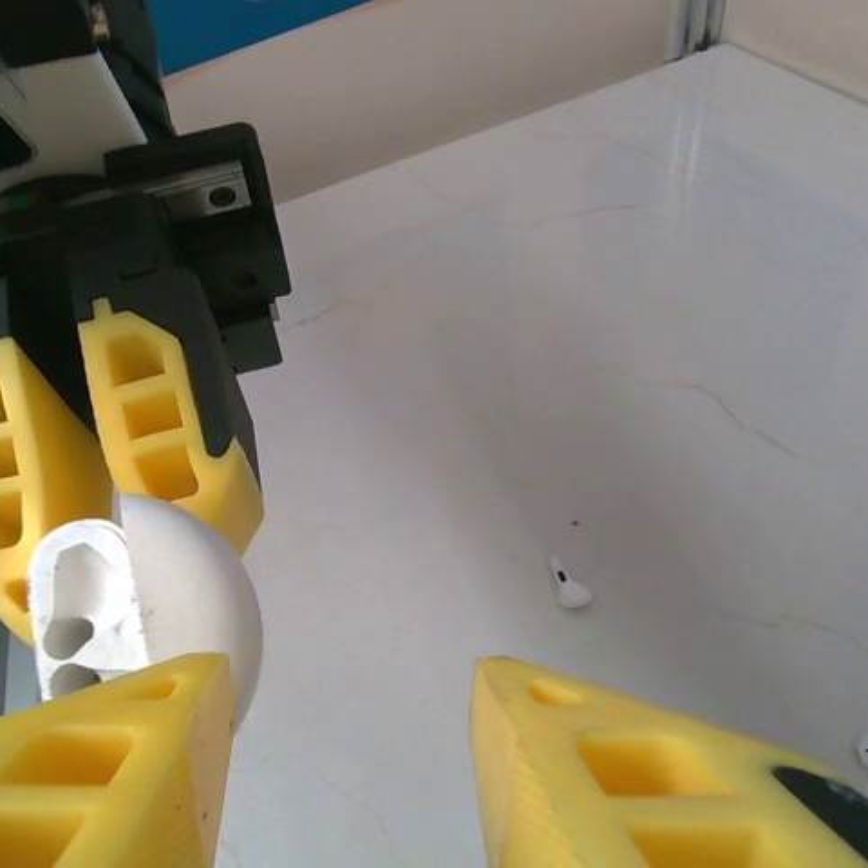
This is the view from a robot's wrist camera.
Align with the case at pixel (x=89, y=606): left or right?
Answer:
left
